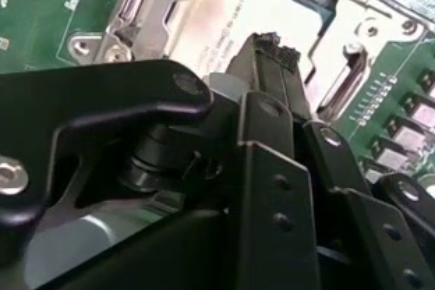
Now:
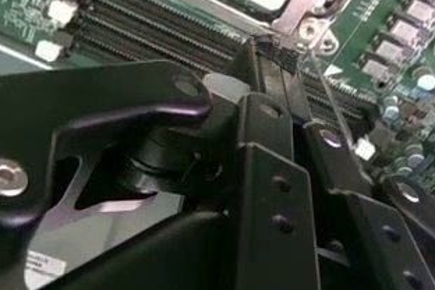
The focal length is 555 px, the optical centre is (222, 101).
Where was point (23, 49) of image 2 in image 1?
out of view
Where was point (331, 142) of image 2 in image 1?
on the gripper
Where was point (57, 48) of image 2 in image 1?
hidden
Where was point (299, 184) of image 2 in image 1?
on the gripper
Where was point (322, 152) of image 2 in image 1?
on the gripper
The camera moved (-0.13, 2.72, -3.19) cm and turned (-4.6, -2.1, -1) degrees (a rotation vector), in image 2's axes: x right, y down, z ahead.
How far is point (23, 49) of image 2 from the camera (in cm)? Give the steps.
Match in image 1: out of view, so can't triangulate
Estimated depth ≈ 24.9 cm
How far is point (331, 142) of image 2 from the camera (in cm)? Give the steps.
Match in image 1: it moves with the camera, so can't triangulate
Estimated depth ≈ 13.2 cm
